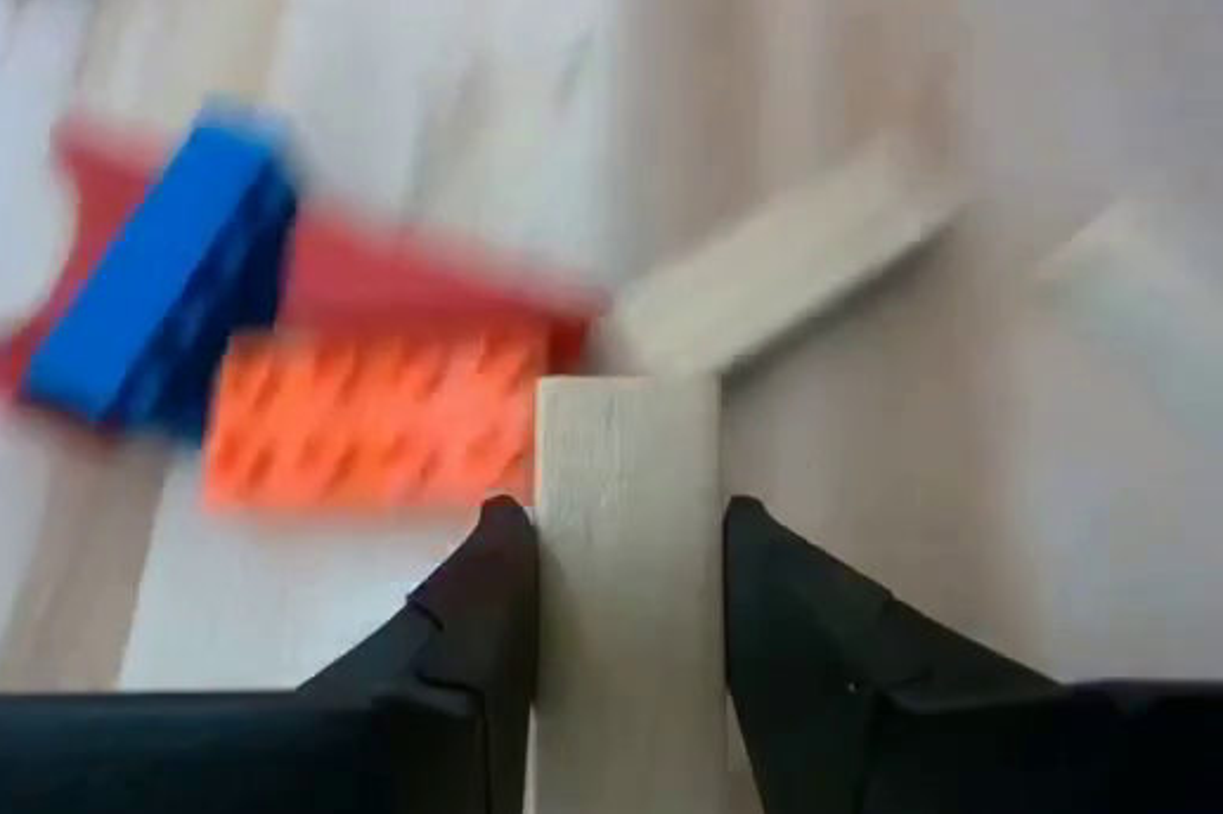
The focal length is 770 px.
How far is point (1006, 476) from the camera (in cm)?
15.3
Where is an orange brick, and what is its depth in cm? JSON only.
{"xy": [365, 417], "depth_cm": 14.0}
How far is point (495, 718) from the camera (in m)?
0.064
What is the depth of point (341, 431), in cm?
14.0
